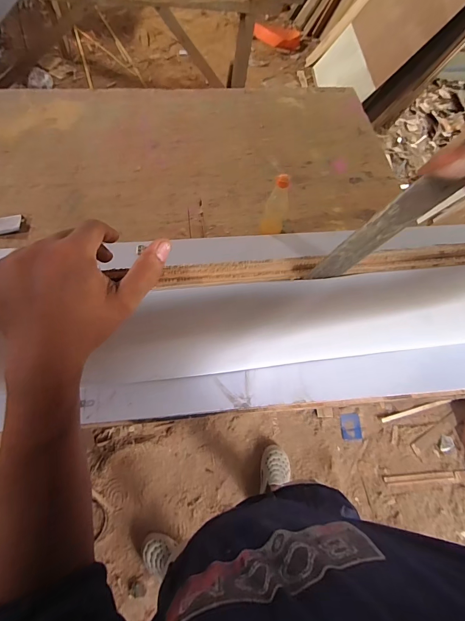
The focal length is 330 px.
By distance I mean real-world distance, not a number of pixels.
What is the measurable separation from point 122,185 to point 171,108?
435 mm

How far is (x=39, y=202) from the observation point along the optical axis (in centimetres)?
95.4

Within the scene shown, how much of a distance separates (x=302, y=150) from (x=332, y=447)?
1.268m

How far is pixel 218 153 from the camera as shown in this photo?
43.99 inches

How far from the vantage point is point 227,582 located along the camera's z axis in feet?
1.056

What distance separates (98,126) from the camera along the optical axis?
112.9 cm

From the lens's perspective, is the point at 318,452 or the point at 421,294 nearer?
the point at 421,294

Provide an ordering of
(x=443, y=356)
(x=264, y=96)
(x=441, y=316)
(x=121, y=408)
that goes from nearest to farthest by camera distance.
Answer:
(x=441, y=316) → (x=121, y=408) → (x=443, y=356) → (x=264, y=96)

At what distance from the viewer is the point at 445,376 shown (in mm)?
1028

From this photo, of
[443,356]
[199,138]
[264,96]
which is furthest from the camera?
[264,96]

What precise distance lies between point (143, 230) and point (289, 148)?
0.611 meters

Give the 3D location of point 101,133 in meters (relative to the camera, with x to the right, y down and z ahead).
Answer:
(-0.461, -0.624, 1.111)

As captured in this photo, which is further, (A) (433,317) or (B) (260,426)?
(B) (260,426)

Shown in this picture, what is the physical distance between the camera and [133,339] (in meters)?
0.720

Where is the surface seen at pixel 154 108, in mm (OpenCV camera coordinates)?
(-295, -754, 1184)

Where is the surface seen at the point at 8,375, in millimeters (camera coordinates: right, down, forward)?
(-181, 52, 259)

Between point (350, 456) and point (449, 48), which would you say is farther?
point (449, 48)

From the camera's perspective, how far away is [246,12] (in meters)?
1.870

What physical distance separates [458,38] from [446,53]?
80 millimetres

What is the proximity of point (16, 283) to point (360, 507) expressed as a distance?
5.408 feet

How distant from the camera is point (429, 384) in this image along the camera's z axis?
1.075 metres

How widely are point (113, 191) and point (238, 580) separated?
988 millimetres

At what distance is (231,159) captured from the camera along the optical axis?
1.106 metres
